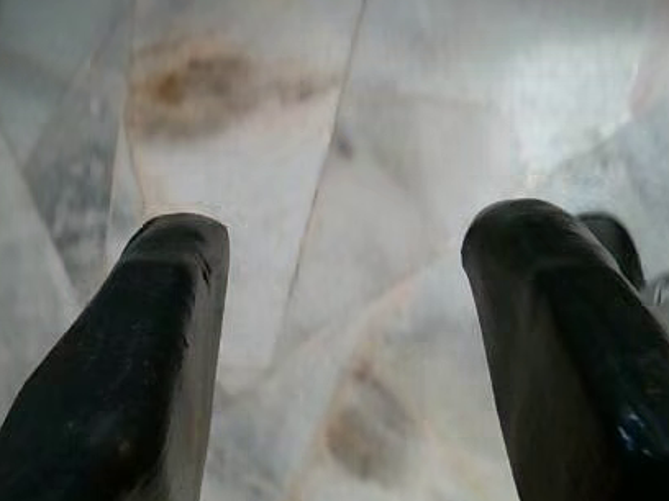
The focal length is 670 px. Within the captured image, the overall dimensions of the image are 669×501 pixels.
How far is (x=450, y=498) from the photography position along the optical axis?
639 millimetres

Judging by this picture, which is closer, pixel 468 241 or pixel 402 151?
pixel 468 241

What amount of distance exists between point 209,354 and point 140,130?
0.673m

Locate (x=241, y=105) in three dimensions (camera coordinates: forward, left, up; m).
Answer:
(0.681, 0.098, 0.153)

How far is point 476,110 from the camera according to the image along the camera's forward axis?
621 millimetres

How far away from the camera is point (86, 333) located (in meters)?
0.065

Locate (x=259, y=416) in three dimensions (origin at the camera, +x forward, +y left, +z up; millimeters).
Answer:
(682, 77, -167)

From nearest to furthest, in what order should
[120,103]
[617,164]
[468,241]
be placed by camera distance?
[468,241] < [617,164] < [120,103]

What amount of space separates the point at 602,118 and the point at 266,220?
0.333 m

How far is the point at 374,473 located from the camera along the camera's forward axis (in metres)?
0.652

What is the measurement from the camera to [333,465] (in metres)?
0.664

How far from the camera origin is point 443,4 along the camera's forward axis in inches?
24.59

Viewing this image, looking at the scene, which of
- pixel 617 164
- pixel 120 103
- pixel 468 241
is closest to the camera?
pixel 468 241

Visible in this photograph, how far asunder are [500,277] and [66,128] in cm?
75.0

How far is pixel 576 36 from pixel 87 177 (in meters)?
0.531

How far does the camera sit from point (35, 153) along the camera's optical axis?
2.493 ft

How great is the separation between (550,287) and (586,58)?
1.938 ft

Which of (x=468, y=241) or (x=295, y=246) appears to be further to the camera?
(x=295, y=246)

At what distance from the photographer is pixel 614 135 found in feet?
1.958

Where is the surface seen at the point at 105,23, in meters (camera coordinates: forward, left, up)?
(0.735, 0.265, 0.263)

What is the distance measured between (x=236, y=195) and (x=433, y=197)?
0.666ft

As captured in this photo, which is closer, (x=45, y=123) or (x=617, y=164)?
(x=617, y=164)

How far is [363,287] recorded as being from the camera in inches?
25.74
